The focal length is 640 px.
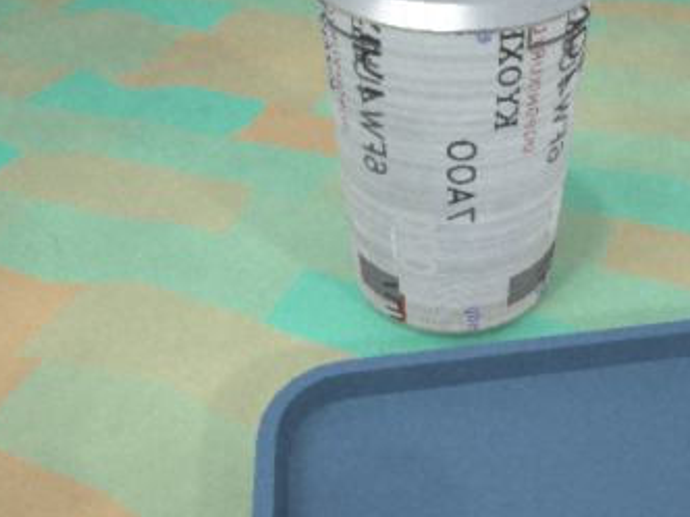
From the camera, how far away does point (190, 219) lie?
28.8cm

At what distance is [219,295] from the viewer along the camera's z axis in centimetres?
24.9

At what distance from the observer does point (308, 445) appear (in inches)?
7.48

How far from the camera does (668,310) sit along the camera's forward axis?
0.710 feet

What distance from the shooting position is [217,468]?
0.630 feet

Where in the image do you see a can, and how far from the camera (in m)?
[454, 113], 0.163 m

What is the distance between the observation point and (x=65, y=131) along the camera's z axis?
35.3 centimetres

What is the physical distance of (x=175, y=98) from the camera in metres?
0.37
